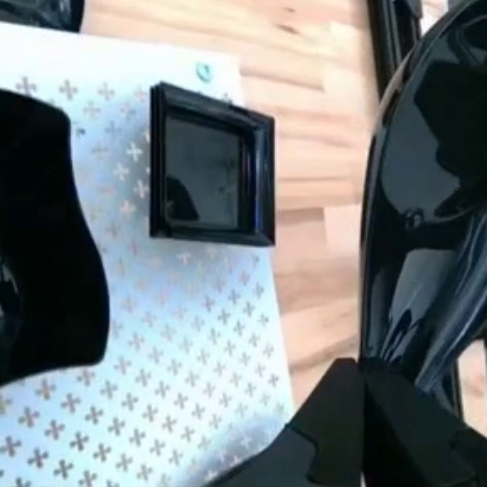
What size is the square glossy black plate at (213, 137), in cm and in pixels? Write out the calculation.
True size ≈ 6.3 cm
Edge pixels: (212, 98), (212, 241)
Size in the image = 241 − 98 = 143 px
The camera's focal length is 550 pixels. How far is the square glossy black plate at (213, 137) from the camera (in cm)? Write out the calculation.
Distance = focal length × true size ÷ size in the image = 550 × 6.3 ÷ 143 = 24.2 cm
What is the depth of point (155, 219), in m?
0.219
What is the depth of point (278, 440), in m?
0.071
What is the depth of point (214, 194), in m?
0.247
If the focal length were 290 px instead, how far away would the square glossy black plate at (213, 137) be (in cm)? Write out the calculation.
Distance = focal length × true size ÷ size in the image = 290 × 6.3 ÷ 143 = 12.8 cm
